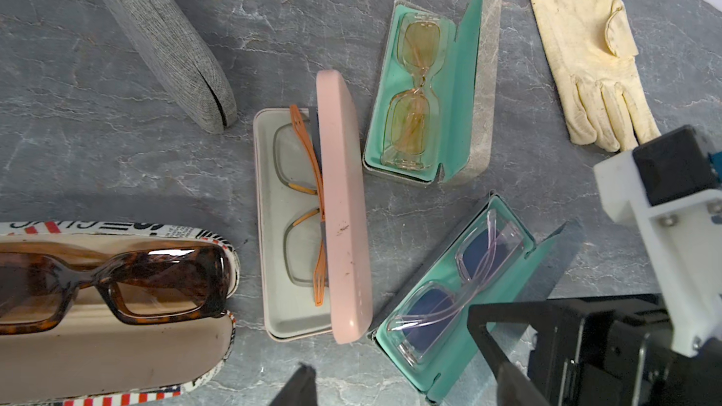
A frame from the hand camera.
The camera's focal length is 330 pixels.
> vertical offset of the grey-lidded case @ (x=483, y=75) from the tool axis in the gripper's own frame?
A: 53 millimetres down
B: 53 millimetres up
B
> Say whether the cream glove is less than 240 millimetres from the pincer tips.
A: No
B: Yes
A
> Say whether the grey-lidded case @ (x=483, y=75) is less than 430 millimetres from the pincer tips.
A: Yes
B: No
A
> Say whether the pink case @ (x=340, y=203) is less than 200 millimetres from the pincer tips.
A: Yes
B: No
A
